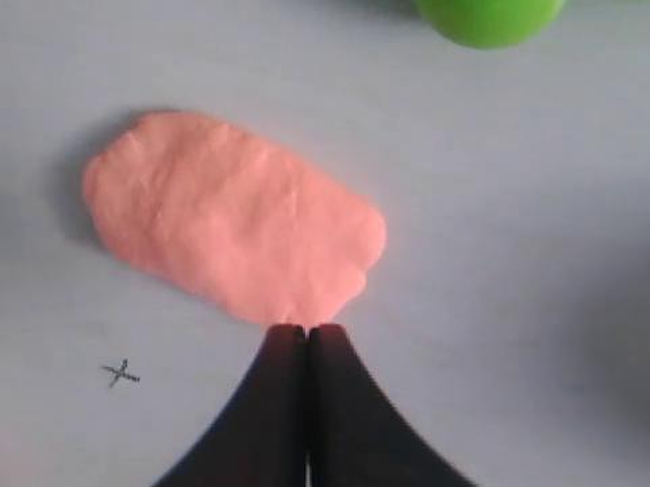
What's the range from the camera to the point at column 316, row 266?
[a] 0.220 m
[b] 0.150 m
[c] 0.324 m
b
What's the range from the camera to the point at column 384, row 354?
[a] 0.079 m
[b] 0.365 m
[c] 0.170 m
c
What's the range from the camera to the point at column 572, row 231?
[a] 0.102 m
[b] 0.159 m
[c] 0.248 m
b
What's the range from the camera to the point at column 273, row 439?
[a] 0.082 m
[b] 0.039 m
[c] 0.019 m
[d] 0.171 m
a
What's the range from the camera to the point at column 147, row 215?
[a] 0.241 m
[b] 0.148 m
b
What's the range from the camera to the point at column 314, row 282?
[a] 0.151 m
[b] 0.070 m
a
